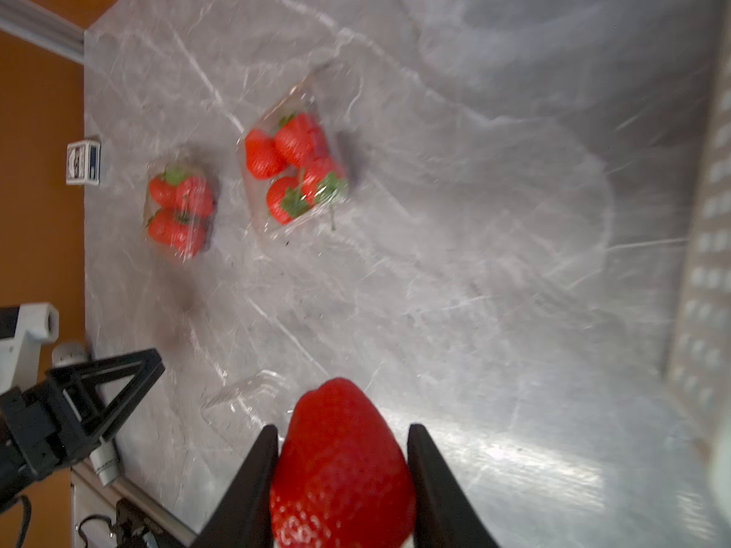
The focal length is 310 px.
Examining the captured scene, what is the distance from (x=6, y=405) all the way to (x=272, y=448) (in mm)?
287

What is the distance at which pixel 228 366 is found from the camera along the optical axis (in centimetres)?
34.3

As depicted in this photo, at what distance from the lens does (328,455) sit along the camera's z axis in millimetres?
77

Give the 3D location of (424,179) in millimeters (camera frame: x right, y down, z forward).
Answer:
(43, -66, 232)

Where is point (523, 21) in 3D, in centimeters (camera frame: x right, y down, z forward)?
(10.0, -15.1, 20.0)

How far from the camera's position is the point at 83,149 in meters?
0.49

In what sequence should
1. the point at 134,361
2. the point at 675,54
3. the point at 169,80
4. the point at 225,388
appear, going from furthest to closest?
the point at 169,80, the point at 225,388, the point at 134,361, the point at 675,54

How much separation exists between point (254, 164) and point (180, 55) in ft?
0.82

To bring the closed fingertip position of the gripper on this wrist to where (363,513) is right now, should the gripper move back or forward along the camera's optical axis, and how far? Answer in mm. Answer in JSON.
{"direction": "back", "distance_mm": 25}

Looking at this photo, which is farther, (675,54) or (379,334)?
(379,334)

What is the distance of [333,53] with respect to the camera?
26.8 centimetres

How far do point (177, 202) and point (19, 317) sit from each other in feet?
0.56

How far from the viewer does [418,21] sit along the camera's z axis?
0.761 ft

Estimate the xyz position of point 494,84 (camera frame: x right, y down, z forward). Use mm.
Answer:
(85, -118, 209)

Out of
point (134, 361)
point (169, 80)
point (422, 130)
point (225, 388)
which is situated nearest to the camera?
point (422, 130)

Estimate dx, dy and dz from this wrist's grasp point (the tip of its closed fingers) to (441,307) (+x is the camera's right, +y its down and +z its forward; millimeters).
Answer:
(60, -27, 133)

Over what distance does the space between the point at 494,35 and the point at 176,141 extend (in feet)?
1.25

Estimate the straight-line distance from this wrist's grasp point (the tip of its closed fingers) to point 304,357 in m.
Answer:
0.20

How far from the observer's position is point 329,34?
0.887 feet

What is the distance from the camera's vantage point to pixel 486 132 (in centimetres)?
21.2

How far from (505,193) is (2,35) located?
2.685ft

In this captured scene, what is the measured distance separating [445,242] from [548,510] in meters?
0.17

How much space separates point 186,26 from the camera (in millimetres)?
372

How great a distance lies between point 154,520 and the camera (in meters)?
0.42

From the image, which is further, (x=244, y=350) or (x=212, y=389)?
(x=212, y=389)

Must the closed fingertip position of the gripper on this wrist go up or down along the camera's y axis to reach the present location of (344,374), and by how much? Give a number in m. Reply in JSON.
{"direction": "down", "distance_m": 0.032}

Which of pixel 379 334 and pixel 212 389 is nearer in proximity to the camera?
pixel 379 334
